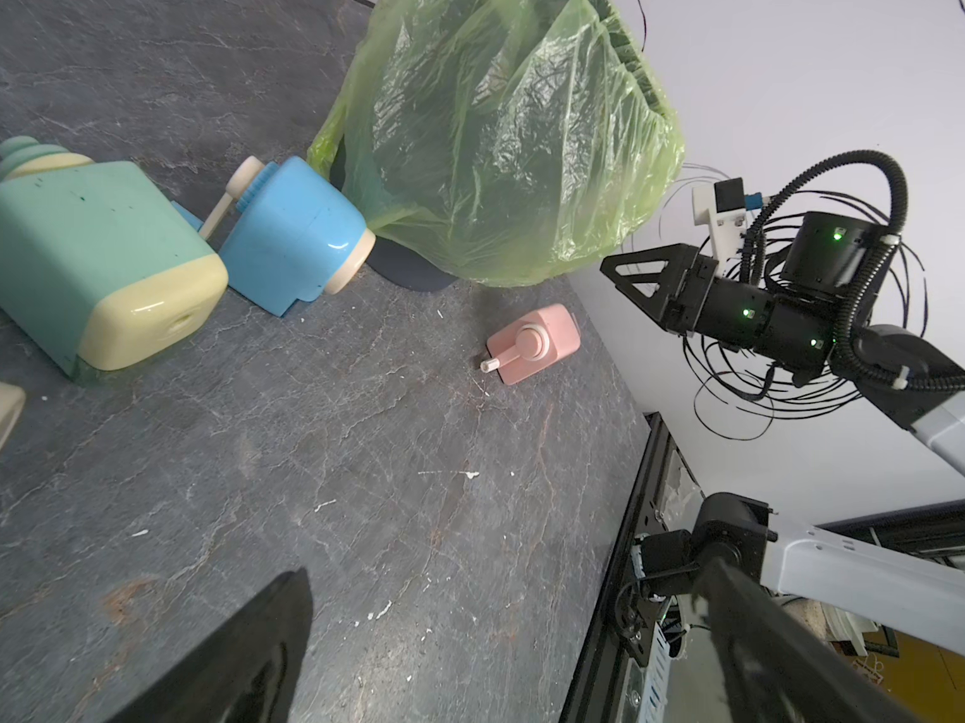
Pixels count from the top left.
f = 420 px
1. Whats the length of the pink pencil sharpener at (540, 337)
My estimate is 109 mm.
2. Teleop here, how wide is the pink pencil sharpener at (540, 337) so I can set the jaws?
Approximately 52 mm.
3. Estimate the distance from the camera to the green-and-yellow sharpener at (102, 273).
Around 162 mm.
